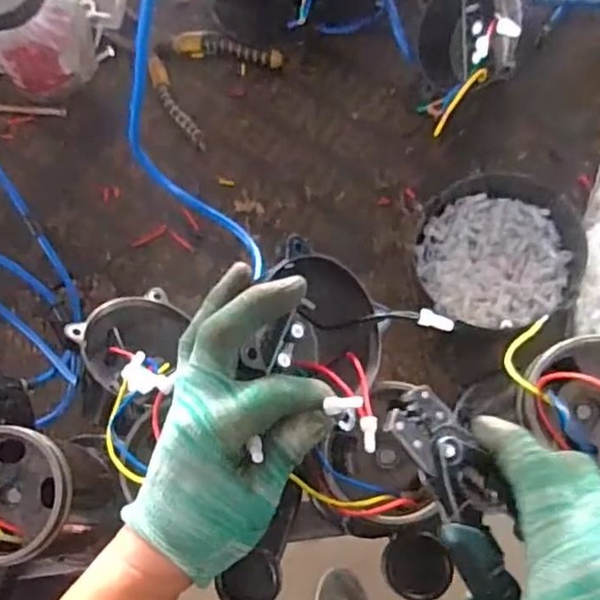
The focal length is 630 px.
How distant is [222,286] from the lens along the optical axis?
367 millimetres

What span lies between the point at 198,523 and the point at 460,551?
0.428 feet

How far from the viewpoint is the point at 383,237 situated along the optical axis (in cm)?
62.4

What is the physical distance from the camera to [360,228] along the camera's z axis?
0.629 meters

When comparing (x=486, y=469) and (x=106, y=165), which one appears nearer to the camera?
(x=486, y=469)

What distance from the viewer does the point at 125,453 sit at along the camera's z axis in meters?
0.386

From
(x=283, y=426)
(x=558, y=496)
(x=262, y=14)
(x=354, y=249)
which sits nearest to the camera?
(x=558, y=496)

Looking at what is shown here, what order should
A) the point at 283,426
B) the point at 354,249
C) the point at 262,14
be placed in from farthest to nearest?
1. the point at 262,14
2. the point at 354,249
3. the point at 283,426

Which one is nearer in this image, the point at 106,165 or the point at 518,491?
the point at 518,491

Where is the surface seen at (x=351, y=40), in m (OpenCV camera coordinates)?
(0.049, -0.254, 0.689)

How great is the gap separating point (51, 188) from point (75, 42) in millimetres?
140

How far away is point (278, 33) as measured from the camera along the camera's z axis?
690 mm

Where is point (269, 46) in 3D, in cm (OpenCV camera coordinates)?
(-3.4, -25.1, 69.2)

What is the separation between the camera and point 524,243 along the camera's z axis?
60.4cm

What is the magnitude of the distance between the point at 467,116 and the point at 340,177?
0.134 meters

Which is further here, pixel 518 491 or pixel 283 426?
pixel 283 426

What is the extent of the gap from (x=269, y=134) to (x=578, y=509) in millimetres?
490

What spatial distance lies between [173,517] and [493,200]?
0.439m

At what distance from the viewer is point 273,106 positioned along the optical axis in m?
0.681

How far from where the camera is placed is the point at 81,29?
0.658 metres

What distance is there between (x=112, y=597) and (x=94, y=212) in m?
0.433

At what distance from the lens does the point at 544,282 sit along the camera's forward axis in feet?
1.921

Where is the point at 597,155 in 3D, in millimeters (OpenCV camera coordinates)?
(277, -130, 640)
